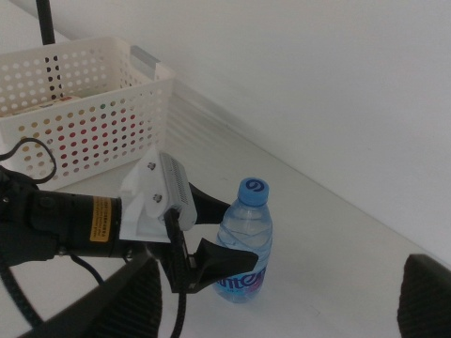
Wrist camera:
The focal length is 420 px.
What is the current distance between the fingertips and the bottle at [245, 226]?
Around 32.0 cm
